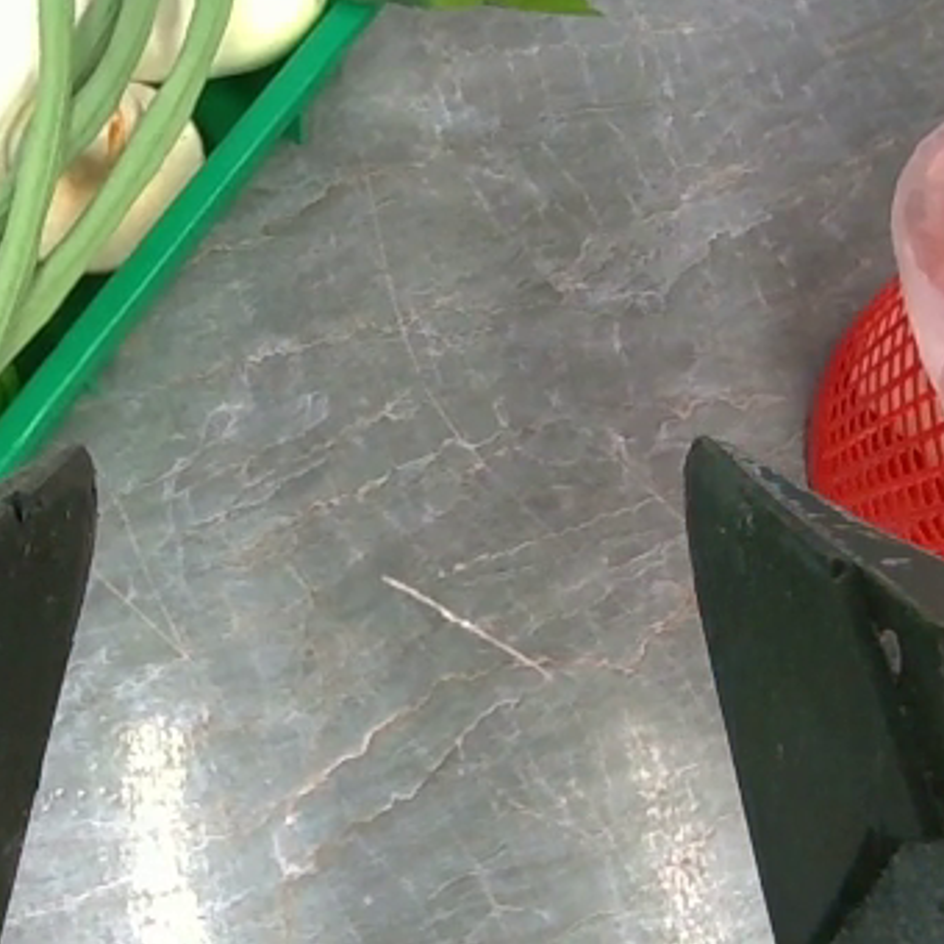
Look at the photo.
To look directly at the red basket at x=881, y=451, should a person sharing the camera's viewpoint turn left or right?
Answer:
right
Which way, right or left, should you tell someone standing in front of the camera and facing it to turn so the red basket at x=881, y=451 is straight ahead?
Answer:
left
